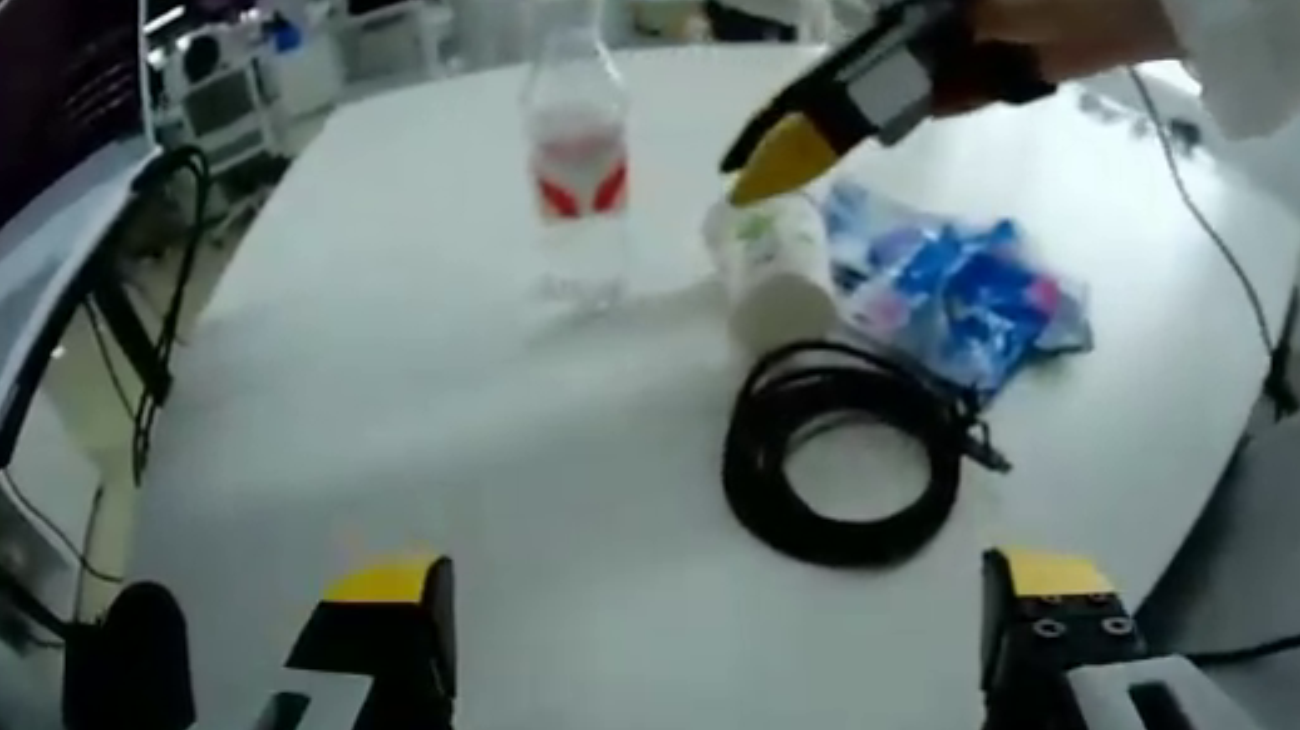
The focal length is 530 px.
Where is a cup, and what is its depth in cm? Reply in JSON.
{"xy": [776, 267], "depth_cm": 24.9}
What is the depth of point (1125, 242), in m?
0.43
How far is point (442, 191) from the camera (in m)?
0.45
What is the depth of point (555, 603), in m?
0.17
